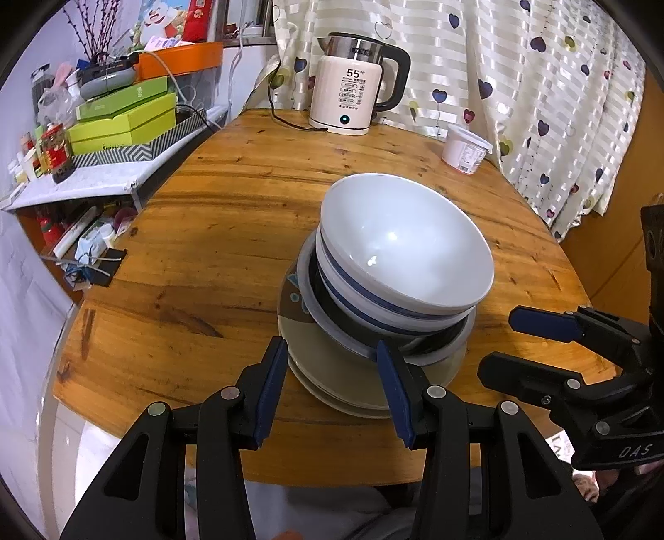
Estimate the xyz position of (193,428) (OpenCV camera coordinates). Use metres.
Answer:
(-0.043, 0.047, 0.062)

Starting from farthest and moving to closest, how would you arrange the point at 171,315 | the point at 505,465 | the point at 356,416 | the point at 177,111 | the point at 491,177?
the point at 491,177
the point at 177,111
the point at 171,315
the point at 356,416
the point at 505,465

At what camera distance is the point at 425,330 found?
125 millimetres

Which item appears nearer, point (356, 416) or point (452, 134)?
point (356, 416)

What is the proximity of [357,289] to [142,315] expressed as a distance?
190 mm

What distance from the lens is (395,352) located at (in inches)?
4.00

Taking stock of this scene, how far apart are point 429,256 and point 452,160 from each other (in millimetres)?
446

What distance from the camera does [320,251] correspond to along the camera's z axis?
0.450 feet

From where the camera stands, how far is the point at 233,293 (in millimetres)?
210

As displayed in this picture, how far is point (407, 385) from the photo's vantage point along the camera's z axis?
82 millimetres

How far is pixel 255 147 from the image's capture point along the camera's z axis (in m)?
0.395

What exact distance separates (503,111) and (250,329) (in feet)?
2.687

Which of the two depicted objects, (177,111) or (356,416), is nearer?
(356,416)

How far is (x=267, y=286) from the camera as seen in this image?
221 millimetres

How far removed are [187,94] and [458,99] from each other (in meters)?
0.766

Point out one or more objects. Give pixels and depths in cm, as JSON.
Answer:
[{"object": "white tub", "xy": [465, 150], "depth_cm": 44.4}, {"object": "blue-banded bowl", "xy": [353, 303], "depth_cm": 12.4}, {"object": "dark grey-rimmed dish", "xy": [432, 353], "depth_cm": 13.2}, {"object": "white bowl", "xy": [409, 245], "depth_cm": 18.2}, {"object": "kettle", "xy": [353, 83], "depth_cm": 40.6}, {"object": "round wooden table", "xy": [216, 233], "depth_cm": 25.2}]

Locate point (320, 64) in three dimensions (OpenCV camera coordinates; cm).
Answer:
(-2.0, -45.5, 40.1)

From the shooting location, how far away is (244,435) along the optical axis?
0.062 m
